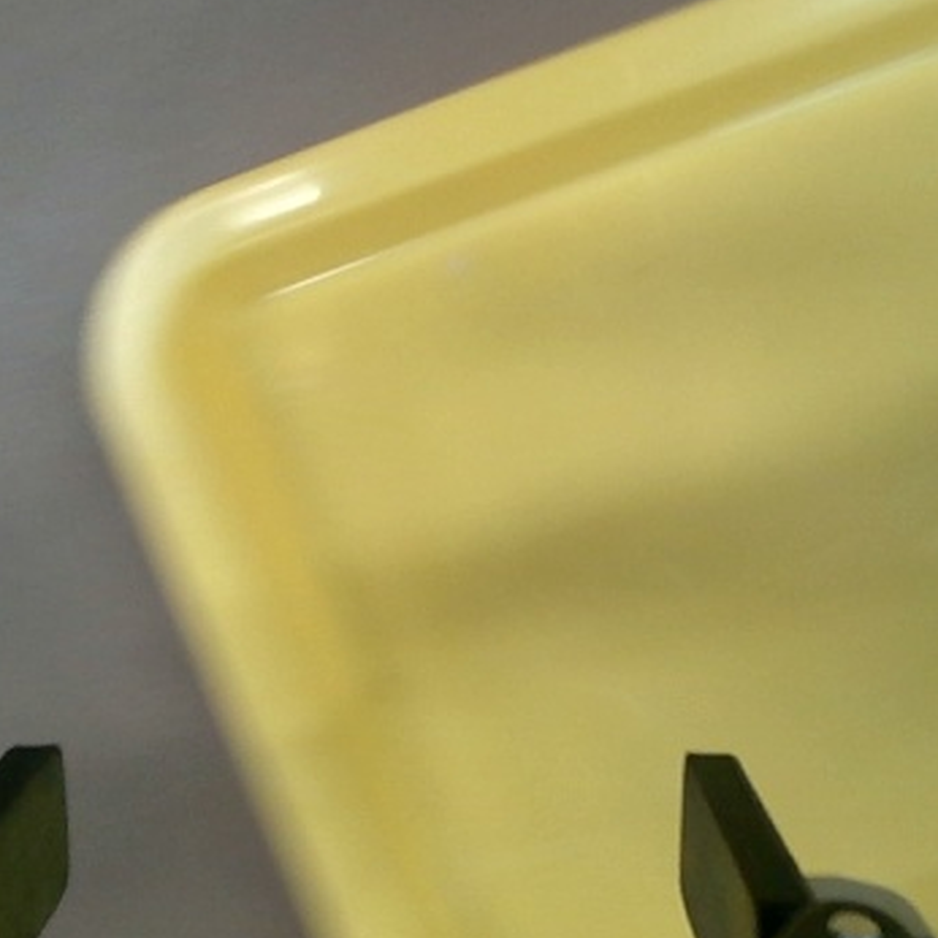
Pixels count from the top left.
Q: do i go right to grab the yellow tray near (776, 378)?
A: yes
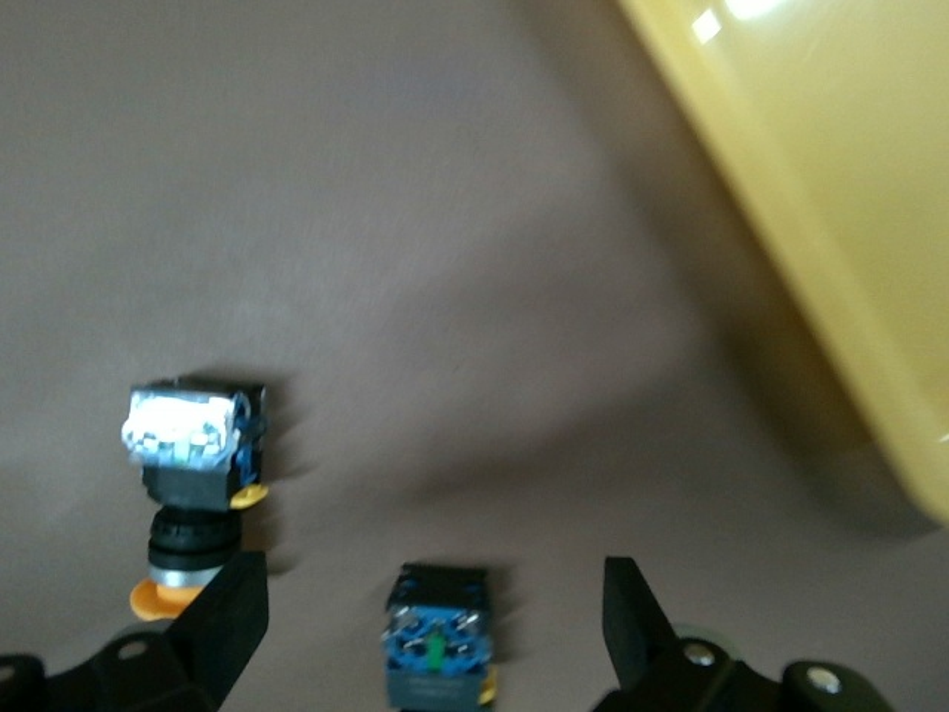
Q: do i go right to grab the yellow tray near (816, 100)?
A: yes
